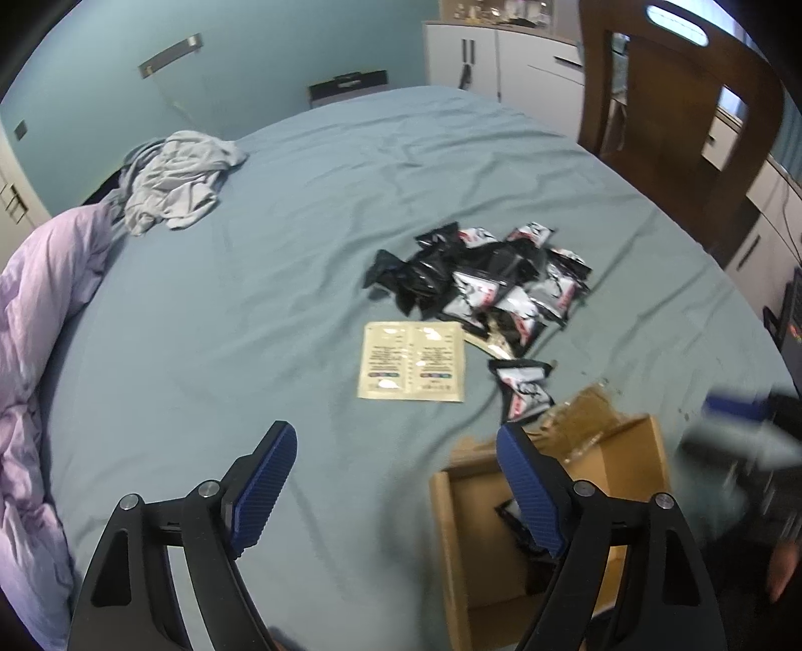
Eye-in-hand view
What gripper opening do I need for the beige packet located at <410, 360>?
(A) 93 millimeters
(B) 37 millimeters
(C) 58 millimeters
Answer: A
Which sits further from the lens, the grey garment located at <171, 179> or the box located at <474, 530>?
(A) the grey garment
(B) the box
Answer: A
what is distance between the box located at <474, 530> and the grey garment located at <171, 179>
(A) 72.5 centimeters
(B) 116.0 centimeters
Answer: A
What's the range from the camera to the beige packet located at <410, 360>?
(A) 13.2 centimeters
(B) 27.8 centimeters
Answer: B
